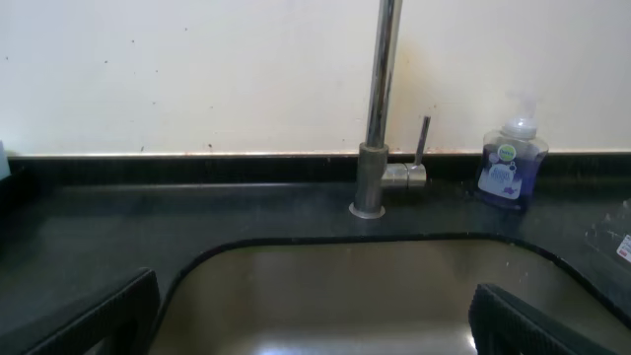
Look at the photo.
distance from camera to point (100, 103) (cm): 43.0
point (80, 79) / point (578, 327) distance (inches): 24.4
